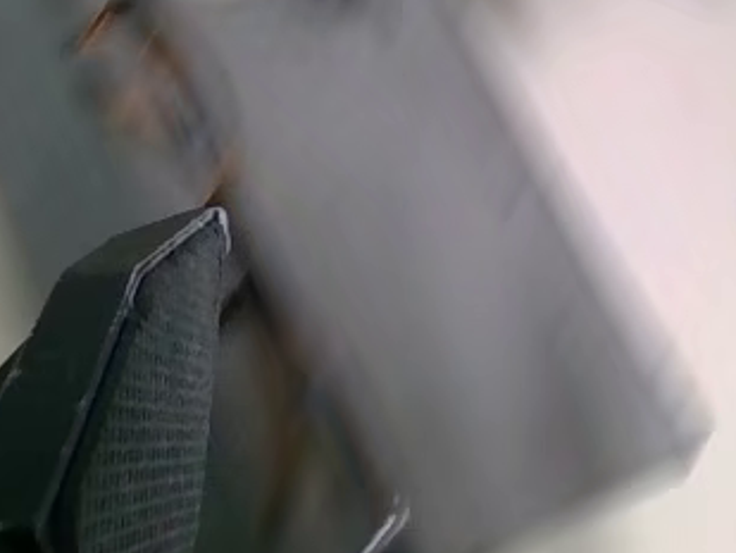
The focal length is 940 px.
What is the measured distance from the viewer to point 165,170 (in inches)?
6.55

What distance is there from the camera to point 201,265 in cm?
9.6

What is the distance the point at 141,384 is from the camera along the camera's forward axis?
7.4cm

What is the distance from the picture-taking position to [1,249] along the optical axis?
0.566 feet

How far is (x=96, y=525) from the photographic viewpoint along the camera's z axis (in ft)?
0.213

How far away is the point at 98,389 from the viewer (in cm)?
6.8

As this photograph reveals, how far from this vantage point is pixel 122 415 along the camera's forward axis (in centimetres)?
7.0

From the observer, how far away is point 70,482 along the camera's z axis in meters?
0.063

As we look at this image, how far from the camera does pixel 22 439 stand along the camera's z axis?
0.065 metres
